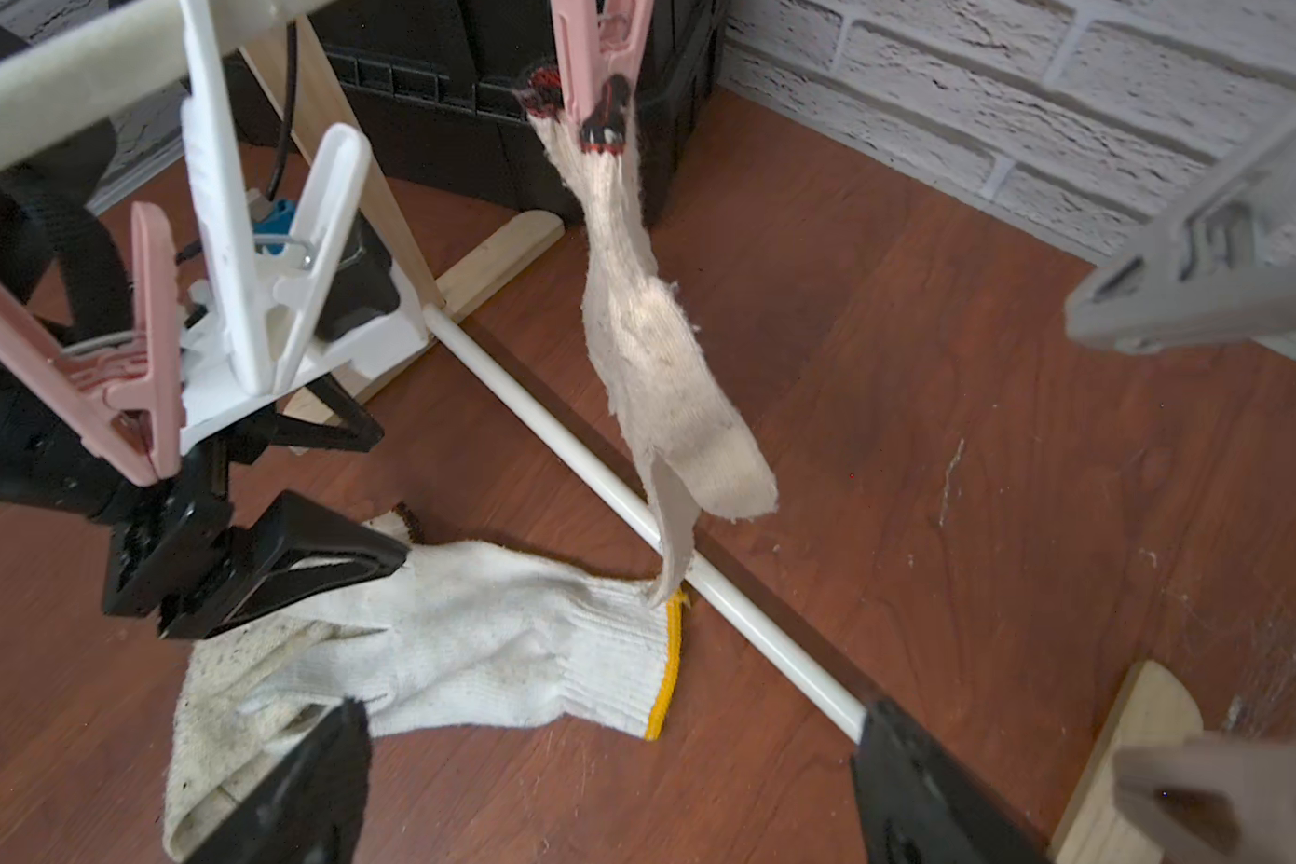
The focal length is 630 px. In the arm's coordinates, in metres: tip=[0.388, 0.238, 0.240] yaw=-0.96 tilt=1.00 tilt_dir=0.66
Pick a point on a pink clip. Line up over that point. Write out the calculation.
Pink clip: at (108, 384)
Where the gripper would land: (649, 770)
Error right in the picture ≈ -0.119 m
Error up in the picture ≈ 0.067 m
Picture right, in the arm's axes = (cos(yaw), sin(yaw)) = (cos(-0.96), sin(-0.96)) = (0.574, -0.819)
Picture up, in the arm's axes = (-sin(yaw), cos(yaw)) = (0.819, 0.574)
Move = error right * picture right + error up * picture up = -0.119 * (0.574, -0.819) + 0.067 * (0.819, 0.574) = (-0.013, 0.136) m
Goal = tip + move = (0.388, 0.238) + (-0.013, 0.136) = (0.375, 0.374) m
Distance to move = sqrt((-0.013)^2 + 0.136^2) = 0.137 m
Already lined up (within 0.02 m)? 0.137 >= 0.02, so no
